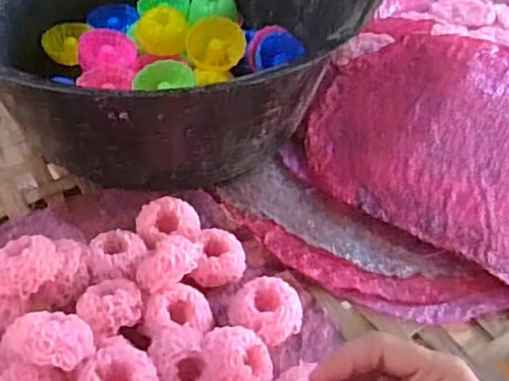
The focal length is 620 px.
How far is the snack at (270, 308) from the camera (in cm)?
46.8
